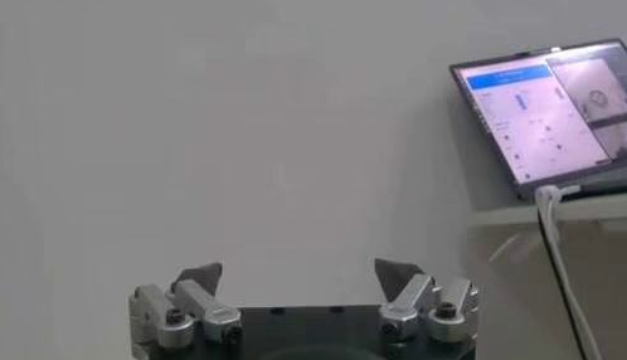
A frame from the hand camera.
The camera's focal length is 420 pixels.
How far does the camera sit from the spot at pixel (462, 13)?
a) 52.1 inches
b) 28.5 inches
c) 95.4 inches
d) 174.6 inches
b
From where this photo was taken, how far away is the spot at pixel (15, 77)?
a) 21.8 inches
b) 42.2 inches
a
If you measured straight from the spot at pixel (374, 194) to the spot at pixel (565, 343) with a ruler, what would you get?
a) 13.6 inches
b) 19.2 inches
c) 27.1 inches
a
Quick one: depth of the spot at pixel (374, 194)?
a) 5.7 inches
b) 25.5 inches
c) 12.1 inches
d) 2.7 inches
b
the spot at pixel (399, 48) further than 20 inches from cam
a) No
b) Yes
b
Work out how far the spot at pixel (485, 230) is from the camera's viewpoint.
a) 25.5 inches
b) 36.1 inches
a
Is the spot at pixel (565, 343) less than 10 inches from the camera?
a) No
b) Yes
a
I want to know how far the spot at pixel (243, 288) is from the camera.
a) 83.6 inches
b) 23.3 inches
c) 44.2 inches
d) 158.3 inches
b
